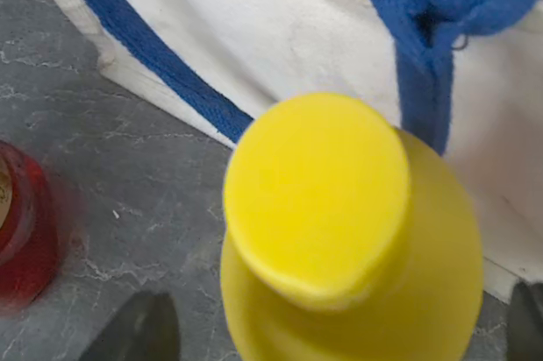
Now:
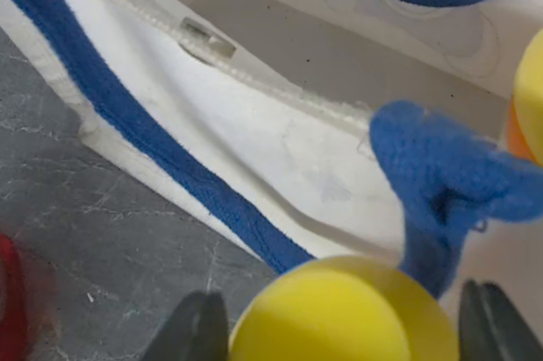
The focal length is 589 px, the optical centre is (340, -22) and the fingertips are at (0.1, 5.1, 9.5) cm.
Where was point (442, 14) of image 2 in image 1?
out of view
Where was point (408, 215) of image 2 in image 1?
[396, 44]
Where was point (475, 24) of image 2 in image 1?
out of view
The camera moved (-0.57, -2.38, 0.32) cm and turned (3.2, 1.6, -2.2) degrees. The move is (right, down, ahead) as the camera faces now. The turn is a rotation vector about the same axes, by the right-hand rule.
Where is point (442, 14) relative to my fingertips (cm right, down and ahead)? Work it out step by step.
Same point in image 1: out of view, so can't triangulate
Depth by eye ≈ 33.6 cm
Right of the camera ≈ 5.8 cm
Down from the camera ≈ 1.9 cm
From the fingertips = (right, down, depth) − fingertips = (5.8, 1.9, 33.6) − (0.1, 5.1, 9.5) = (5.7, -3.2, 24.1) cm
If I closed now, would that point be between the fingertips? no
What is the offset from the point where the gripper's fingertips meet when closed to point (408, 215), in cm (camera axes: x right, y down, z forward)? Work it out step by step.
Same point in image 1: (396, 44)
Lens distortion: small, but non-square pixels can throw off triangulation
Depth by eye ≈ 11.5 cm
Right of the camera ≈ 1.3 cm
Down from the camera ≈ 4.3 cm
From the fingertips = (right, down, depth) − fingertips = (1.3, 4.3, 11.5) − (0.1, 5.1, 9.5) = (1.2, -0.8, 2.0) cm
If I closed now, would that point be between the fingertips? no
